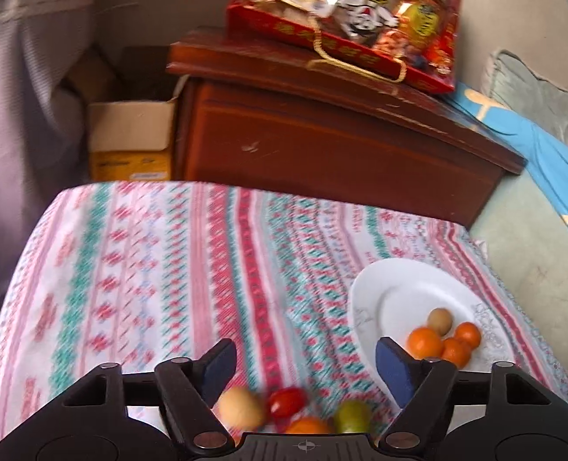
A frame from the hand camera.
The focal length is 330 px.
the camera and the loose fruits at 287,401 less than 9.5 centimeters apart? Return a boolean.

false

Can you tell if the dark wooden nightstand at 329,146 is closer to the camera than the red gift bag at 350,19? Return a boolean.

true

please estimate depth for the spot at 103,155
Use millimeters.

426 millimeters

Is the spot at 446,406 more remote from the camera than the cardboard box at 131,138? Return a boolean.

false

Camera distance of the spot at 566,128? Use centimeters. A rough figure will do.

68 centimeters

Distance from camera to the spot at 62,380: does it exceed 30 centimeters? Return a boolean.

false

